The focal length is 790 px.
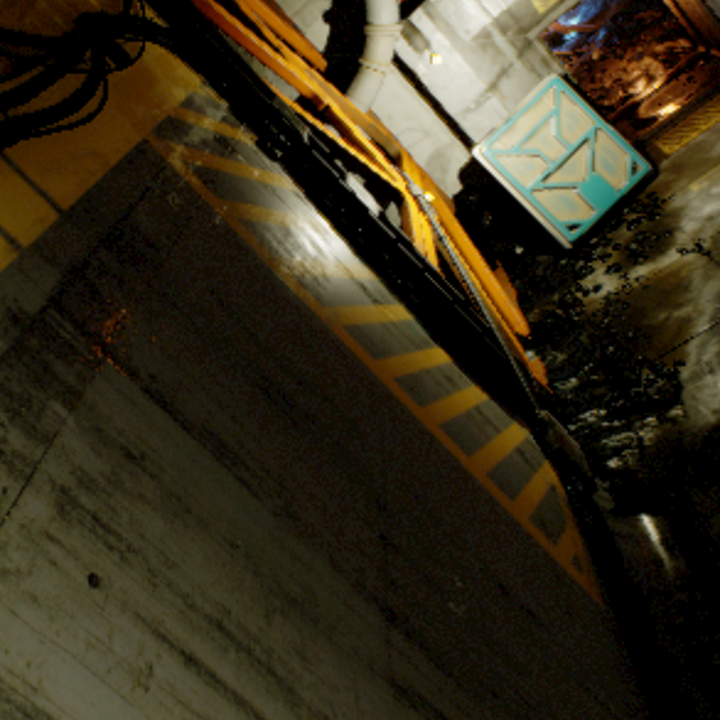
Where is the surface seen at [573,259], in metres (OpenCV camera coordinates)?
(2.93, -1.48, 11.69)

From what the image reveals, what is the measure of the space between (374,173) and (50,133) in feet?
20.4

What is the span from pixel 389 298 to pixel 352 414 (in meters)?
2.13

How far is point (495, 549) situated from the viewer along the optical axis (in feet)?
16.1

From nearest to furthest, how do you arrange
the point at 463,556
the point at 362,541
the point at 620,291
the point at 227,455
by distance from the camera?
the point at 227,455, the point at 362,541, the point at 463,556, the point at 620,291

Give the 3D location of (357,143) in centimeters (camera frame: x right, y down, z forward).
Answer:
(-7, -273, 977)

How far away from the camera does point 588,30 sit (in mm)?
18420

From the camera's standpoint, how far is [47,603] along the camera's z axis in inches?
79.1

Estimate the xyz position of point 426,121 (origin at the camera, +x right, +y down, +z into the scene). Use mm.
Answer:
(970, -3711, 12154)

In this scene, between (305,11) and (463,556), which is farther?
(305,11)

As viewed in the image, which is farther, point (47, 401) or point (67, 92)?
point (67, 92)

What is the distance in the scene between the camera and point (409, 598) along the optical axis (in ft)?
12.0

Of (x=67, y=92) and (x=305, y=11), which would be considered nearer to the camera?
(x=67, y=92)

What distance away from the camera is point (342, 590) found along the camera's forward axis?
3.25 meters

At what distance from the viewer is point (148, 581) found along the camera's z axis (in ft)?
7.75

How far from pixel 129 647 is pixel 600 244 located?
34.0 feet

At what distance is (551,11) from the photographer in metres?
11.6

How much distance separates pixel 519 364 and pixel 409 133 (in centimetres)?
503

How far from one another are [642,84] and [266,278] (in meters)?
11.9

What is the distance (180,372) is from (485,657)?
2.00 meters

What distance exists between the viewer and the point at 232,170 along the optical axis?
514cm

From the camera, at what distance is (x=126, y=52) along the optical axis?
4.68 m

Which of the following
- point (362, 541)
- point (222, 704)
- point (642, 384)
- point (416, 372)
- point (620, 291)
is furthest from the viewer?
point (620, 291)
